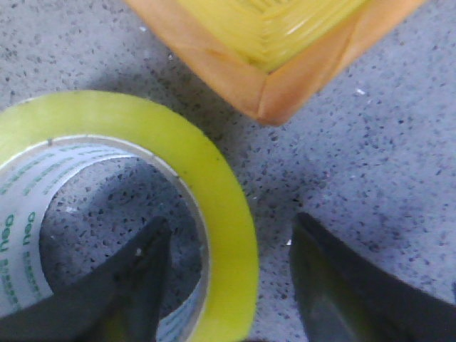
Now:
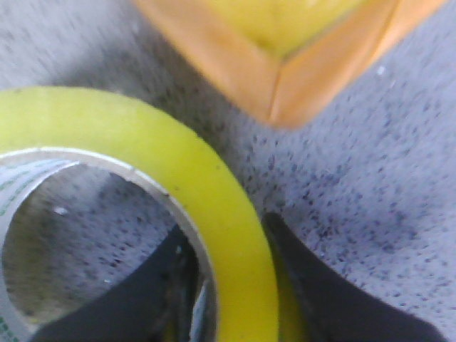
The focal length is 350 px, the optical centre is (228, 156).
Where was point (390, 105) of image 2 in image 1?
[368, 120]
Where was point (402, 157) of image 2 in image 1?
[381, 164]
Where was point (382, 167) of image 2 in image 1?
[364, 173]
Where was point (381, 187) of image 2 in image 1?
[364, 190]
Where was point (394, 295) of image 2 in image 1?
hidden
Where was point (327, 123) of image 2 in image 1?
[314, 135]
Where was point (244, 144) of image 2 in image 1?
[239, 152]
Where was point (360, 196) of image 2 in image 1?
[346, 199]
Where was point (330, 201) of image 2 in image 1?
[318, 204]
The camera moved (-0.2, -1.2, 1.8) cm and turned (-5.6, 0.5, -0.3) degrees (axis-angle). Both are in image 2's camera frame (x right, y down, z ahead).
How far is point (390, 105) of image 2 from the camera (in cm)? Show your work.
In image 1: (368, 120)
Lens distortion: small
With the camera's turn undone = (368, 120) rotated by (5.6, -0.5, 0.3) degrees = (367, 86)
Parallax in x = 367 − 390 = -23 px
Pixels from centre = 367 − 228 = 139 px
Depth = (focal length × move right − pixels from centre × move ahead) ÷ parallax = (350 × (-0.2) − 139 × 1.8) ÷ (-23) = (-70 − 250.2) ÷ (-23) = -320.2 ÷ (-23) = 13.9 cm
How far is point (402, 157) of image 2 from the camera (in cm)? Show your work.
In image 1: (381, 164)
Lens distortion: small
With the camera's turn undone = (381, 164) rotated by (5.6, -0.5, 0.3) degrees = (378, 131)
Parallax in y = 131 − 157 = -26 px
Pixels from centre = 131 − 156 = -25 px
Depth = (focal length × move down − pixels from centre × move ahead) ÷ parallax = (350 × (-1.2) − (-25) × 1.8) ÷ (-26) = (-420 − (-45)) ÷ (-26) = -375 ÷ (-26) = 14.4 cm
